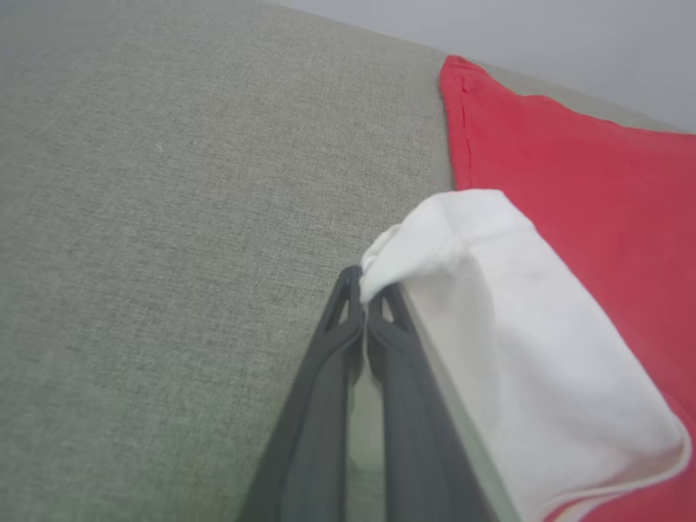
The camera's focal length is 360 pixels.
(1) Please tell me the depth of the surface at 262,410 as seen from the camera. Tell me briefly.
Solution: The camera is 13.5 centimeters from the surface at 262,410.
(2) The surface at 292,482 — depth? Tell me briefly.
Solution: It's about 5.4 centimeters away.
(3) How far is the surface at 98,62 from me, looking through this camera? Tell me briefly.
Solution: About 24.0 centimeters.
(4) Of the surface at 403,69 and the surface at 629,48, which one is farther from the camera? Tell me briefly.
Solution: That would be the surface at 629,48.
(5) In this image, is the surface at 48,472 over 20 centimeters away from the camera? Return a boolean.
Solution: false
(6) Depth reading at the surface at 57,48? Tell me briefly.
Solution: The depth is 24.8 centimeters.
